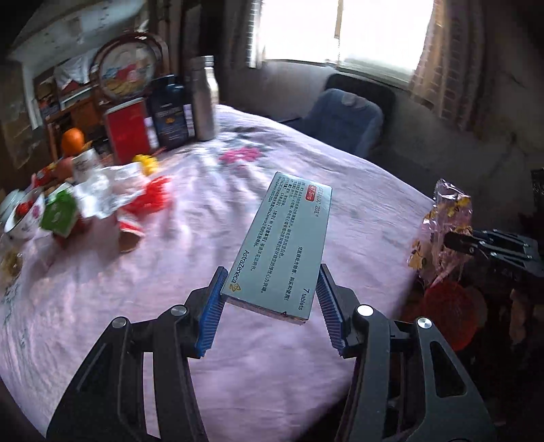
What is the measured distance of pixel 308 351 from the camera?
16.1 cm

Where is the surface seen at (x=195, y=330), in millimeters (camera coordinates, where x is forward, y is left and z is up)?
(69, 30, -44)

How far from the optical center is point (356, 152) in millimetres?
909

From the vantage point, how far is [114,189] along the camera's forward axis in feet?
0.851

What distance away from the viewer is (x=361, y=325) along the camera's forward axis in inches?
2.71

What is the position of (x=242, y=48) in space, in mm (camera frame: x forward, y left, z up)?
(1004, 190, 1081)

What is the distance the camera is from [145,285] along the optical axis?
202 mm

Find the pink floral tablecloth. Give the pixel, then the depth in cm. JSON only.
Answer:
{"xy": [170, 272], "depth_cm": 21.8}

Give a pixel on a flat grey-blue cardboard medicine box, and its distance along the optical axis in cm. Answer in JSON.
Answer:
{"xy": [284, 246], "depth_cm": 11.5}

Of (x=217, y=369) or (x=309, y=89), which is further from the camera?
(x=309, y=89)

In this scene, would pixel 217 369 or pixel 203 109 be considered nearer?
pixel 217 369

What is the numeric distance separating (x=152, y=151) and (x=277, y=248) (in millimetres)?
468

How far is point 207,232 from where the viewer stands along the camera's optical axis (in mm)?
265

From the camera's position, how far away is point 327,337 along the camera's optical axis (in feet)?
0.555

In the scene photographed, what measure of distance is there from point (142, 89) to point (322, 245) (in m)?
0.695

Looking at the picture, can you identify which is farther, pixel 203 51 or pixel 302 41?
pixel 203 51

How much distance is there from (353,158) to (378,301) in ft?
0.991

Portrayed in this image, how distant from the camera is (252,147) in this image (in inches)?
17.23
